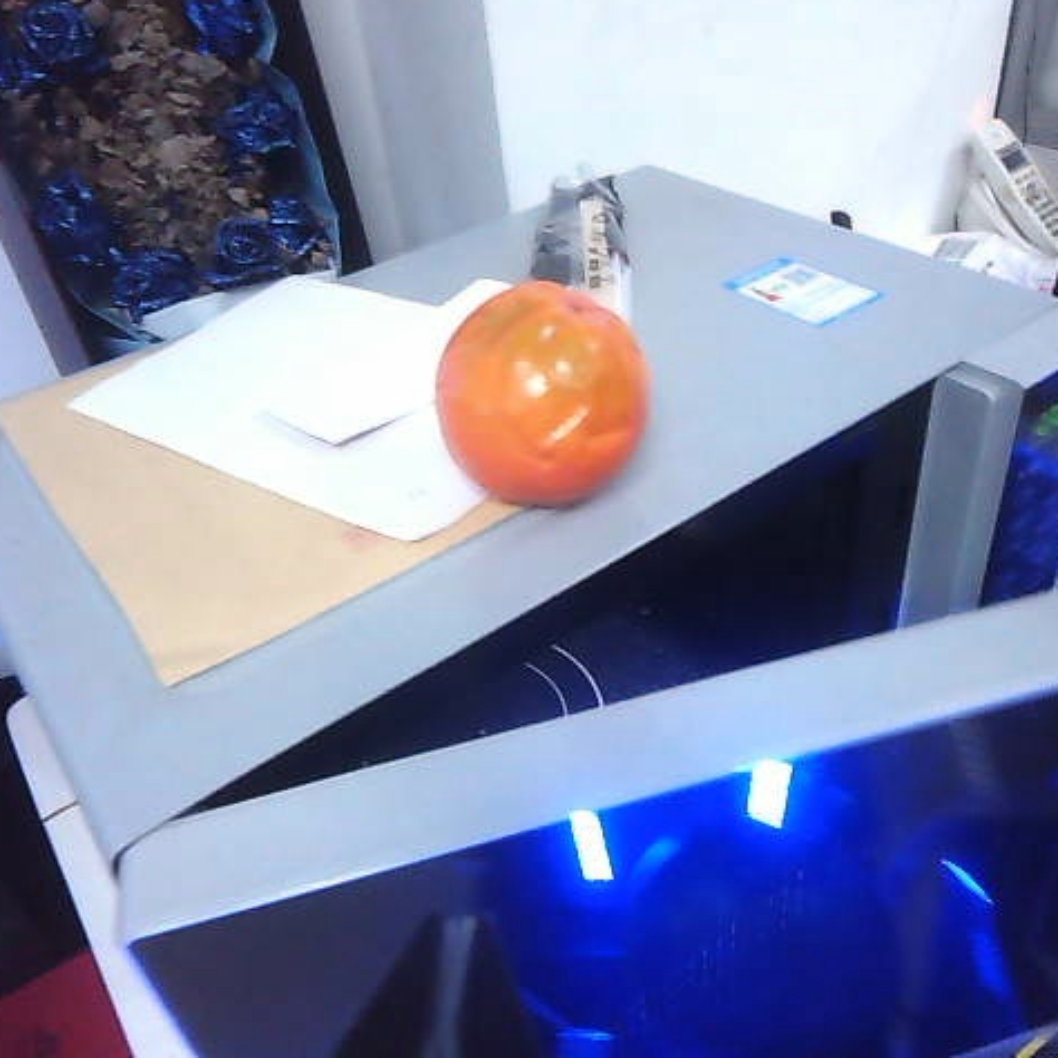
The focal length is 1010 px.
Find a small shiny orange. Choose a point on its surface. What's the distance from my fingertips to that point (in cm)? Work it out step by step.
Where the fingertips would meet: pixel (457, 930), depth: about 9.5 cm
Small shiny orange: pixel (545, 393), depth: about 33.3 cm
Ahead = object depth - fingertip depth = 33.3 - 9.5 = 23.8 cm
Right of the fingertips: about 0.6 cm
Down from the fingertips: about -8.1 cm
Distance = sqrt(ahead^2 + right^2 + down^2) = sqrt(23.8^2 + 0.6^2 + (-8.1)^2) = 25.1 cm
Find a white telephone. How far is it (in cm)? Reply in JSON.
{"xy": [1007, 186], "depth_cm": 101.8}
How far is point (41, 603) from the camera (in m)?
0.355
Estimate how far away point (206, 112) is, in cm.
66.4
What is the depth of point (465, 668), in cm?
32.9
